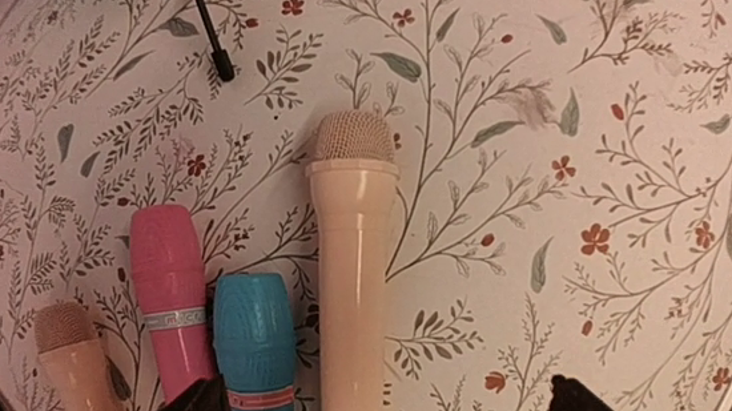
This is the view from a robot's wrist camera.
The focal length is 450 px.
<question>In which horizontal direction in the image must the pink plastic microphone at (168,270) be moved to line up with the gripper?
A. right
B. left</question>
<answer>A. right</answer>
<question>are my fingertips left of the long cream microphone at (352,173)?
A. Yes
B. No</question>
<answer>B. No</answer>
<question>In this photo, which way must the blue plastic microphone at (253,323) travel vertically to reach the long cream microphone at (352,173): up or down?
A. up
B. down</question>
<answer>A. up</answer>
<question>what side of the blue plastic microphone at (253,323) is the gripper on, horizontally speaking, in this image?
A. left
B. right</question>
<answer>B. right</answer>
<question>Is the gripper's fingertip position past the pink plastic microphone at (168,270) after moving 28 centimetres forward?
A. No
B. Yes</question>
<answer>B. Yes</answer>
